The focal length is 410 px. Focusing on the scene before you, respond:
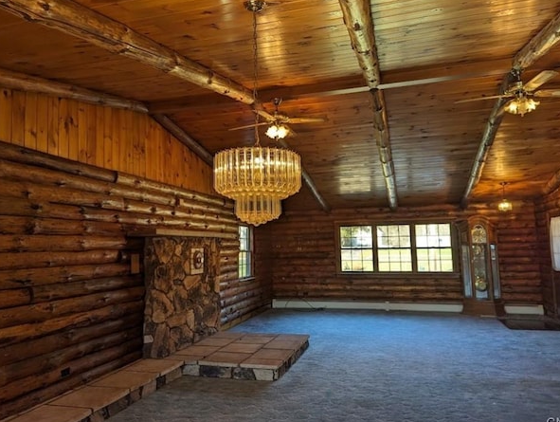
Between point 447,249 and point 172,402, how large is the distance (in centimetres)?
814

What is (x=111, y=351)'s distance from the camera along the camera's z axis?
5.07 m

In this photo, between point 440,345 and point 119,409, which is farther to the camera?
point 440,345

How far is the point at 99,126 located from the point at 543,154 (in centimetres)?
730

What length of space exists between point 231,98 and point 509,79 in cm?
350

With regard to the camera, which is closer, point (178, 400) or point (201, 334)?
point (178, 400)

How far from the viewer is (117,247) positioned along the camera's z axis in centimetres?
527

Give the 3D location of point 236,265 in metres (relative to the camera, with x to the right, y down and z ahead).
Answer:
(-0.96, 1.19, 9.02)

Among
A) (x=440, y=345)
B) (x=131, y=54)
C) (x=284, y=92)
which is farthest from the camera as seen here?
(x=440, y=345)

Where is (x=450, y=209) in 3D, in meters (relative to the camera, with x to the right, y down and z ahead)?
(4.29, -0.05, 10.26)

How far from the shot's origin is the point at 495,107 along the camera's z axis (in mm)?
5751

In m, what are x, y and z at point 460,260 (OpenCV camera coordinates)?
(4.43, 1.21, 9.99)

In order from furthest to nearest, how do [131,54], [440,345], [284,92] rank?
[440,345]
[284,92]
[131,54]

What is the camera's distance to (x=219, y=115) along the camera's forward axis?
21.1 feet

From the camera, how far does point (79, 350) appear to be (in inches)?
180

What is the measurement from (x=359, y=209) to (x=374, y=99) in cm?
547

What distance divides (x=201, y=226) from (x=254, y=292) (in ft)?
9.89

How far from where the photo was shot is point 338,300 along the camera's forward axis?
10.8 metres

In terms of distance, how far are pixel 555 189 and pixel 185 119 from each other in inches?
292

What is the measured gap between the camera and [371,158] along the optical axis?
7.85 m

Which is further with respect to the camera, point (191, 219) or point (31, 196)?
point (191, 219)

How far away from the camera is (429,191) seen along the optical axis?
31.0ft

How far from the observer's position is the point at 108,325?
5035mm
